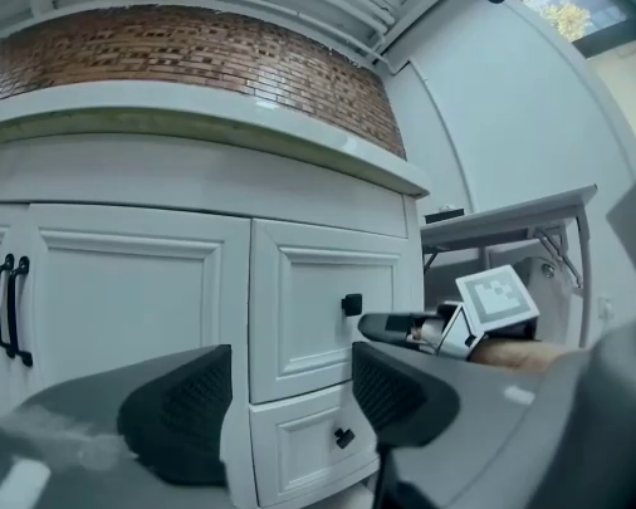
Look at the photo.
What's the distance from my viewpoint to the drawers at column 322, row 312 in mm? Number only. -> 244
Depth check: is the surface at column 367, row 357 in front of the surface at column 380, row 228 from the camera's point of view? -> yes
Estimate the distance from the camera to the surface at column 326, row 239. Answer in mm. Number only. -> 250
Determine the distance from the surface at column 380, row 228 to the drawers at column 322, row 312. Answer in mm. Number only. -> 172
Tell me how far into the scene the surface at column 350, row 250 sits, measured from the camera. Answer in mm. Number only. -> 271
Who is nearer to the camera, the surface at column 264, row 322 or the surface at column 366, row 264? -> surface at column 264, row 322
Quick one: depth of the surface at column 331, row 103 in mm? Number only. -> 927
